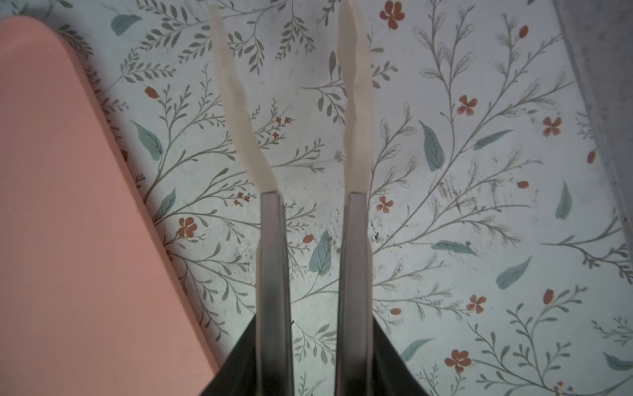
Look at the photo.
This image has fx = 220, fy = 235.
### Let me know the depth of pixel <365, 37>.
15.5 cm.

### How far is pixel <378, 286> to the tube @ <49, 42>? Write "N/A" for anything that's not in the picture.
N/A

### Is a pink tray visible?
Yep.

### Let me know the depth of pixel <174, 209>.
17.0 cm.

